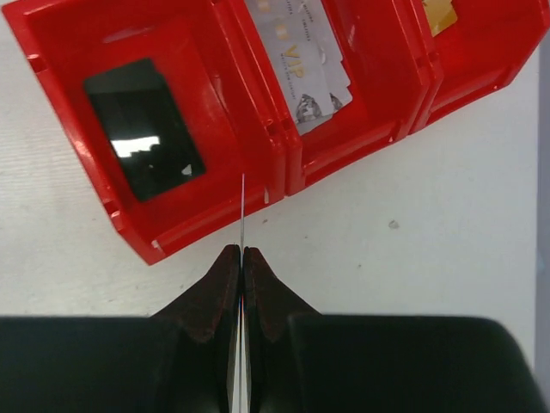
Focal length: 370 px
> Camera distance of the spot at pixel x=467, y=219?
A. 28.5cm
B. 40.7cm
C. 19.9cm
B
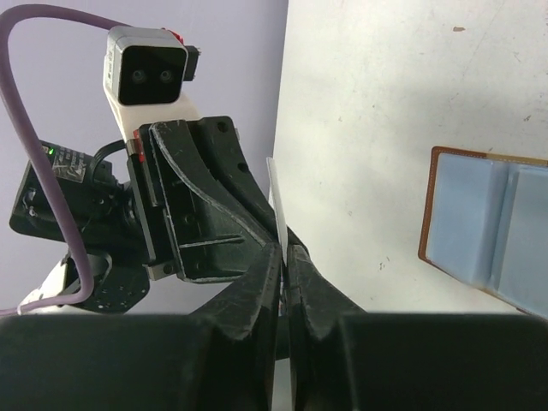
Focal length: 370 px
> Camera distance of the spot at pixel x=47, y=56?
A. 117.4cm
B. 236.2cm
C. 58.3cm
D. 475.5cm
C
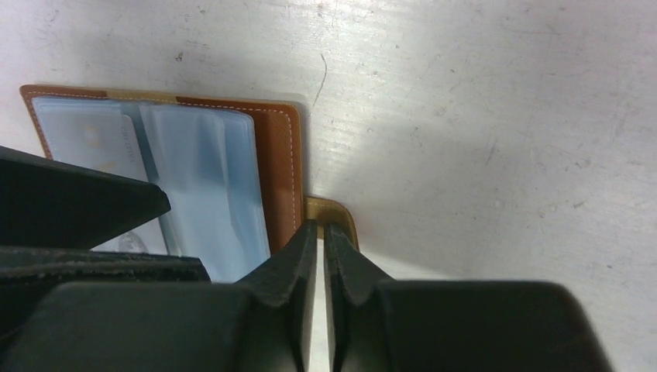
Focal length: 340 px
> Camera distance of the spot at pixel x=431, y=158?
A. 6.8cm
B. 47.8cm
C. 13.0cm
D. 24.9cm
C
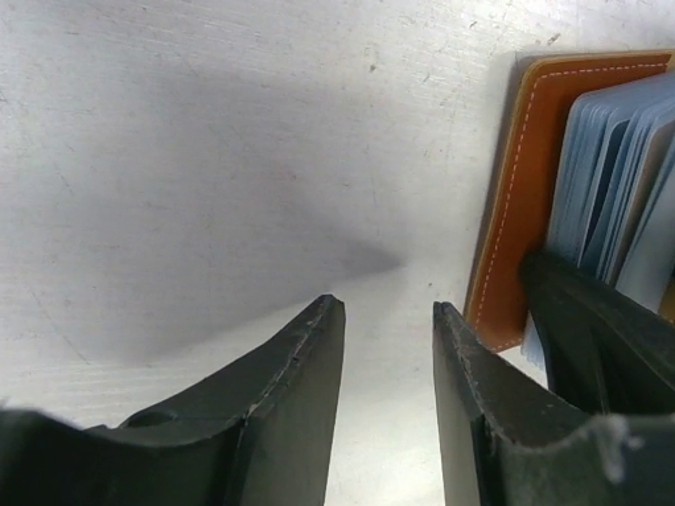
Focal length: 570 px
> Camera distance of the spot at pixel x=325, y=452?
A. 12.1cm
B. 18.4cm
A
